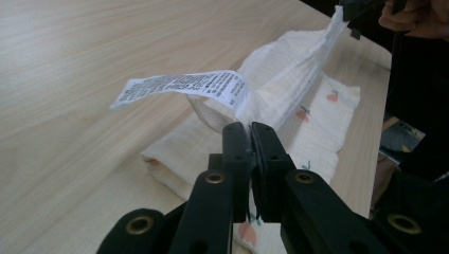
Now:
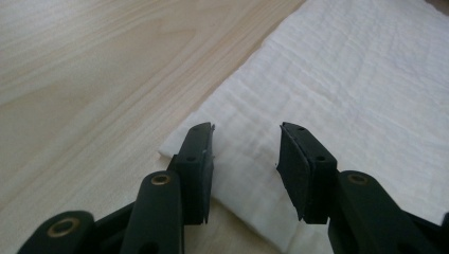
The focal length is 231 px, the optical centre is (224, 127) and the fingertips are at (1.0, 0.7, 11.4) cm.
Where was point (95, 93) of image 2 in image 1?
[100, 117]
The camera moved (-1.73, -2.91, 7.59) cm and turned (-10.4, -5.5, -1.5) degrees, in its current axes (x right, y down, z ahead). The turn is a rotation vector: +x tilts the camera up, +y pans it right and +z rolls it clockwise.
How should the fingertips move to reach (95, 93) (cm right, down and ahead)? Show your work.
In image 1: (100, 117)
Lens distortion: small
Corrected for the turn = (100, 117) rotated by (10.4, 5.5, 1.5) degrees = (125, 73)
Disparity in x = 125 − 95 = 30 px
Pixels from centre = 125 − 224 = -99 px
Depth = (focal length × move right − pixels from centre × move ahead) / disparity = (231 × (-1.73) − (-99) × 7.59) / 30 = (-399.63 − (-751.41)) / 30 = 351.78 / 30 = 11.7 cm
Right of the camera = (x − centre x) × depth / focal length = (95 − 224) × 11.7 / 231 = -6.5 cm
Down from the camera = (y − centre y) × depth / focal length = (93 − 127) × 11.7 / 231 = -1.7 cm
Offset = (right, down, depth) − fingertips = (-6.5, -1.7, 11.7) − (1.0, 0.7, 11.4) = (-7.5, -2.4, 0.3) cm
Between the fingers? no
